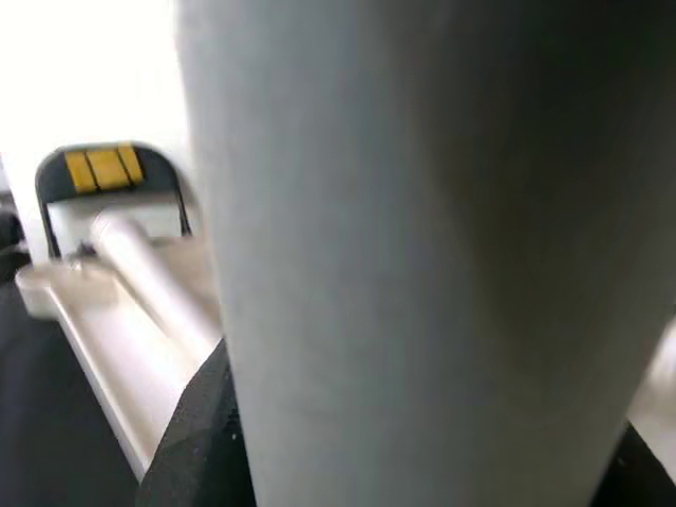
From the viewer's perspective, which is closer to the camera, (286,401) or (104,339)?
(286,401)

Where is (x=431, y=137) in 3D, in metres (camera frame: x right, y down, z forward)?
(0.008, -0.010, 0.040)

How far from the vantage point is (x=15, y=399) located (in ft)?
0.941

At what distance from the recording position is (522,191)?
41mm

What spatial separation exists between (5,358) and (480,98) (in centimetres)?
41.5

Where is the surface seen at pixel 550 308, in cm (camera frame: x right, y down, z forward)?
(2.2, 0.6, 4.6)

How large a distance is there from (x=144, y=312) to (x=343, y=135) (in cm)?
31.7

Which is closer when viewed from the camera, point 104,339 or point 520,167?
point 520,167

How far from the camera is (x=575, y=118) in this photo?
3.9cm

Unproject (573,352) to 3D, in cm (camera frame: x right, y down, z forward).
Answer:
(2.7, 1.2, 4.9)

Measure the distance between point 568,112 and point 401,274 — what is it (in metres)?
0.021

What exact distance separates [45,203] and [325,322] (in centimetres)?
115.9

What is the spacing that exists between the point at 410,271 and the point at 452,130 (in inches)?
0.57

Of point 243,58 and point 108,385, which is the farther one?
point 108,385

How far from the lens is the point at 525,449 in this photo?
0.053m

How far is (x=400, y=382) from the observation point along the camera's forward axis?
4.9cm

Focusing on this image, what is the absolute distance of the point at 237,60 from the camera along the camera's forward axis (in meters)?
0.041

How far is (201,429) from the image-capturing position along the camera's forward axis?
0.202 feet

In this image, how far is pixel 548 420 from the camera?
53 mm

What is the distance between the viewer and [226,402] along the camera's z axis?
64mm
